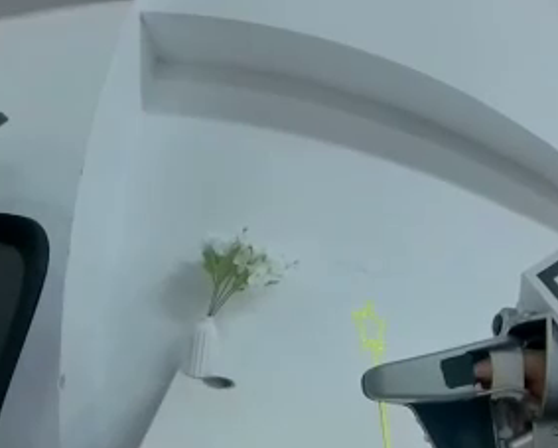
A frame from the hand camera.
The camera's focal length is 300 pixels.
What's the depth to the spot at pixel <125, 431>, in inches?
20.8 in or so.
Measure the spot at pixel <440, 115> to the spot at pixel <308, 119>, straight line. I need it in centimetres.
It comes to 35.4 cm.
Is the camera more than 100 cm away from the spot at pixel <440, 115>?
nope
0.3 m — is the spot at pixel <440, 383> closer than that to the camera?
yep
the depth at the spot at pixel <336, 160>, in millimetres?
It's roughly 731 mm from the lens.
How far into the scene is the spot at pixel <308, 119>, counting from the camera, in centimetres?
The camera is 73.8 cm from the spot at pixel <308, 119>.
